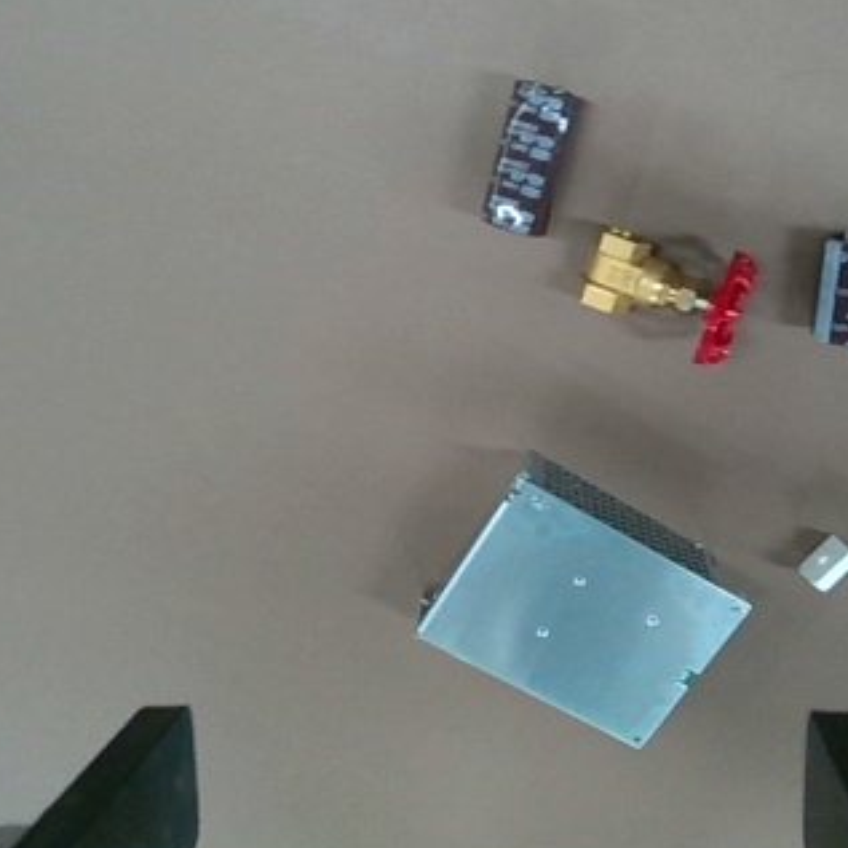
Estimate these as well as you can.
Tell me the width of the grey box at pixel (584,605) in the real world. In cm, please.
13.2 centimetres or so.

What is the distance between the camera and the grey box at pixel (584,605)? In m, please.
The camera is 0.492 metres from the grey box at pixel (584,605).

